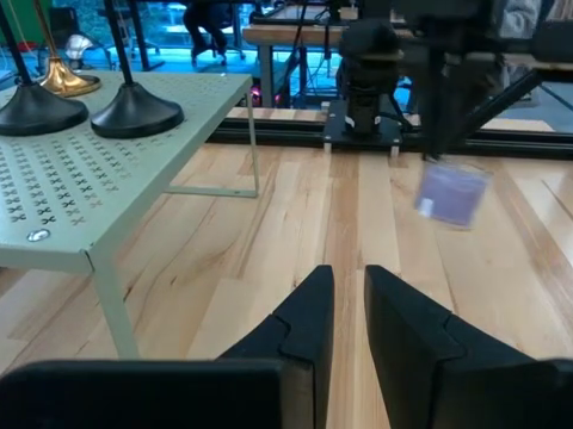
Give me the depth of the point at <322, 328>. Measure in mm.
It's roughly 69 mm from the lens.
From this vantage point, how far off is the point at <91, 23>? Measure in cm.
Estimated at 386.6 cm.
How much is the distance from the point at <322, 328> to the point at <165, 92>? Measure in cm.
The distance is about 36.6 cm.
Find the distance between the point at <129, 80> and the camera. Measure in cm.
Somewhere near 30.3 cm.
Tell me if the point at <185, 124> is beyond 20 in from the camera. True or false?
False
